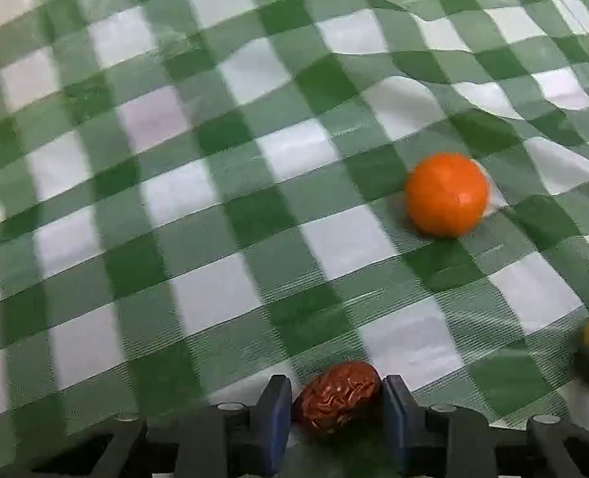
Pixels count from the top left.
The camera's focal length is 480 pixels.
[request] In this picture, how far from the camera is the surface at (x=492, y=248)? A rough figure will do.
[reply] 0.19 meters
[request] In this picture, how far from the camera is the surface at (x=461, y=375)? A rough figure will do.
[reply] 0.16 meters
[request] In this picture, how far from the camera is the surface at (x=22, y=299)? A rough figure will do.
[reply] 0.20 meters
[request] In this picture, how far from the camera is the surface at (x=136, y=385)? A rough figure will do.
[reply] 0.17 meters
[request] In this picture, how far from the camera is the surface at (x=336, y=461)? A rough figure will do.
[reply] 0.15 meters
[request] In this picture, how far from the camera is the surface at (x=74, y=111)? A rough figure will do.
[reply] 0.24 meters
